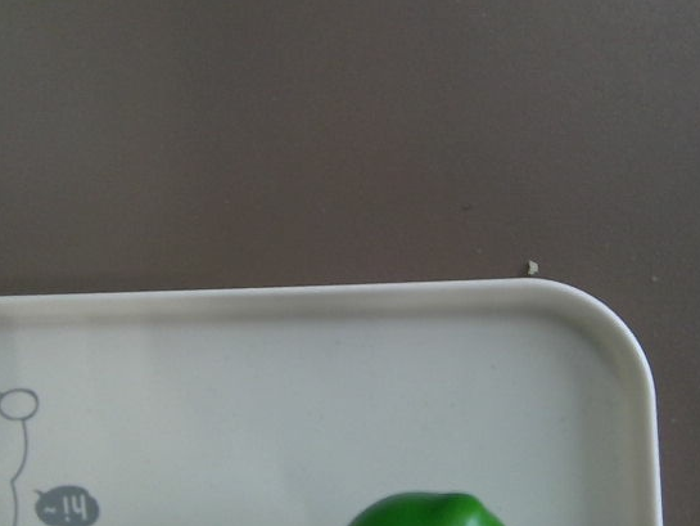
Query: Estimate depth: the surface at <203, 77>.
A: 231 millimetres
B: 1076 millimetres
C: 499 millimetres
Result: A: 231 millimetres
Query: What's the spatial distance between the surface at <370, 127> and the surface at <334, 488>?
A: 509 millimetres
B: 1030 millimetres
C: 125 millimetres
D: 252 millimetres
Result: C: 125 millimetres
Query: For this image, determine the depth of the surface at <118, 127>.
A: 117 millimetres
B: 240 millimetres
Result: B: 240 millimetres
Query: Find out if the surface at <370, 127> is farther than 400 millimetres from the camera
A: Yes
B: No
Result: B: No
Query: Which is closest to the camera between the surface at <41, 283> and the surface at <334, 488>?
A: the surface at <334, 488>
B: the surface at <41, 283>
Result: A: the surface at <334, 488>
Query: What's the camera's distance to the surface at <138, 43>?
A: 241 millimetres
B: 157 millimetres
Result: A: 241 millimetres
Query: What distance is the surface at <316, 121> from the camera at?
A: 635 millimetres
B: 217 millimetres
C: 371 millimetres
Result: B: 217 millimetres
